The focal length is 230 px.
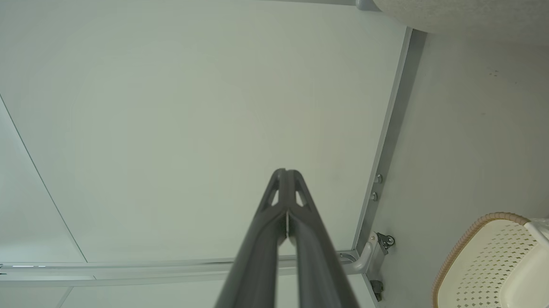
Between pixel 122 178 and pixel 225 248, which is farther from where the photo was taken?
pixel 225 248

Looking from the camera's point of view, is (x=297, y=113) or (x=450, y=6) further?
(x=297, y=113)

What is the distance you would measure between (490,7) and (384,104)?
1.837ft

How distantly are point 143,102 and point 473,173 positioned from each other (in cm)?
85.4

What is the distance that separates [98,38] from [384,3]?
66.6cm

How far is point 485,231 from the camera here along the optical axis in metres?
0.333

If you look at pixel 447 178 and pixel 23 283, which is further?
pixel 23 283

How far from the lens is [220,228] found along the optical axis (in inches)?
35.44

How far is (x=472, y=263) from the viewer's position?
0.370 m

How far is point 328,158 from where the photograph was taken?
2.586 feet

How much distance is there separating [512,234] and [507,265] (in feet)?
0.274

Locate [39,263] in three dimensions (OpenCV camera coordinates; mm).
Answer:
(-966, 449, 914)

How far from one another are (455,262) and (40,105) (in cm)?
106.0

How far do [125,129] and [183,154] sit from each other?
181 mm

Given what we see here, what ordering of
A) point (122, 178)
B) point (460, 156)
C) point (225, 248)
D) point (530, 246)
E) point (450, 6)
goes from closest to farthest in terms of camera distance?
point (450, 6)
point (530, 246)
point (460, 156)
point (122, 178)
point (225, 248)

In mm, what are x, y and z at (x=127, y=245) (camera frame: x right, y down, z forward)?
(-586, 366, 918)

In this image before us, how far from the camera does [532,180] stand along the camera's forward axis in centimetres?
37.6

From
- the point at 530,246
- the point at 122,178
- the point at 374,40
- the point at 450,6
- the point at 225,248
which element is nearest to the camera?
the point at 450,6

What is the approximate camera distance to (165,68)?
2.075 ft

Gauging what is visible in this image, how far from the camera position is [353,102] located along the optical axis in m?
0.700

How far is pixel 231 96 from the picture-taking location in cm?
67.8

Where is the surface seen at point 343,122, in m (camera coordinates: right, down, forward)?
(0.217, -0.099, 0.729)

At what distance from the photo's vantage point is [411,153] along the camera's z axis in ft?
2.325
